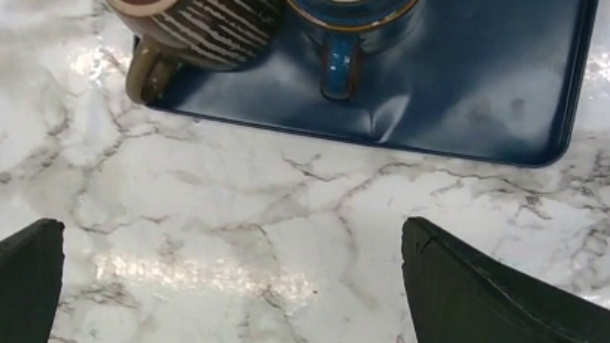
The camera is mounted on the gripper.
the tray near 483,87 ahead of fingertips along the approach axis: 121 millimetres.
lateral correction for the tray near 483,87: Right.
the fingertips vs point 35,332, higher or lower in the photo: Higher.
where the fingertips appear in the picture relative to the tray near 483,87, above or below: Below.
